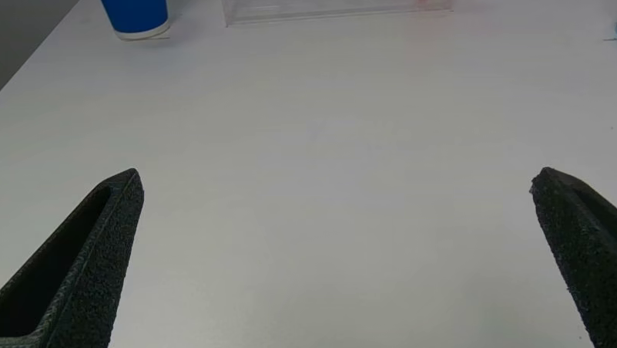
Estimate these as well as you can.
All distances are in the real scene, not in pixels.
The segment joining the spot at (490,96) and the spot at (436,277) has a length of 0.194 meters.
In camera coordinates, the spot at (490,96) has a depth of 0.398 meters.
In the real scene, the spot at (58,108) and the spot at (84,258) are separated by 0.383 meters, point to point.
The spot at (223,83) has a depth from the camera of 0.439 meters.
